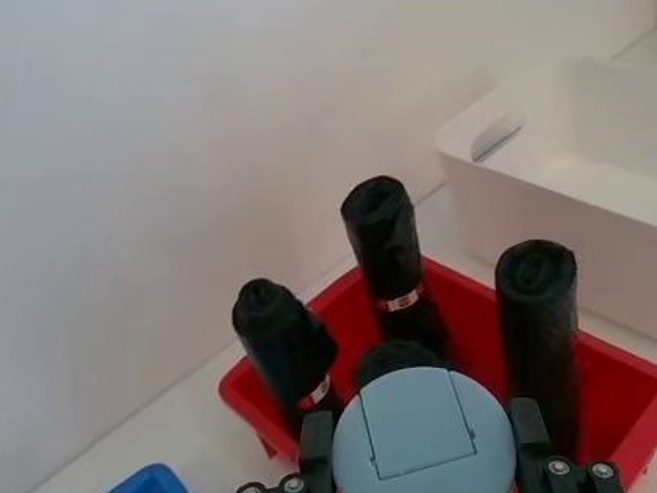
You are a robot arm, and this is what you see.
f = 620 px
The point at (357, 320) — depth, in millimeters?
482 mm

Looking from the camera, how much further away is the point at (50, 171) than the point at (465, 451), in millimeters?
241 mm

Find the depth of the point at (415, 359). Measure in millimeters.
275 mm

